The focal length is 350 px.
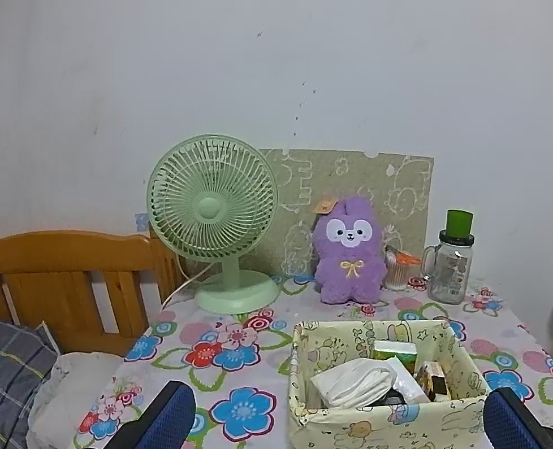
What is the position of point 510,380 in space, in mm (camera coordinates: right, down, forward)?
(340, 221, 386)

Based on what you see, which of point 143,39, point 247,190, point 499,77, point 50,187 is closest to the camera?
point 247,190

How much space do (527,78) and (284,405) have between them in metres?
0.863

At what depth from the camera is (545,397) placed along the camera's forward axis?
33.6 centimetres

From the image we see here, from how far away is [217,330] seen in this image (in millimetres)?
581

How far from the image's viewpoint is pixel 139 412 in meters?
0.387

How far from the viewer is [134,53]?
71.5cm

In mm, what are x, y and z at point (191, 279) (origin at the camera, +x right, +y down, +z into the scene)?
(-198, 122, 788)

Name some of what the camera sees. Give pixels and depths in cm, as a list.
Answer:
- purple plush toy (350, 252): 65.8 cm
- yellow cartoon-print fabric box (379, 441): 26.5 cm
- green desk fan (215, 218): 55.0 cm
- green lid (459, 223): 60.2 cm

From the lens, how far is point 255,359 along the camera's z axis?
0.499 m

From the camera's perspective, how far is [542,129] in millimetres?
647

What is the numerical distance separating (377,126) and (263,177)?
0.309m

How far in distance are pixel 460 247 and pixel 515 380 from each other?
0.289m

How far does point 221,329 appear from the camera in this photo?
1.916 feet

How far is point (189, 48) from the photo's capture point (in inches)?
27.74

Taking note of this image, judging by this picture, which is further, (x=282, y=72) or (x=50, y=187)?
(x=50, y=187)

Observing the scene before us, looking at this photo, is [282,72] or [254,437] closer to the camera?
[254,437]

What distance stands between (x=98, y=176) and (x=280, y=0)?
0.588 meters
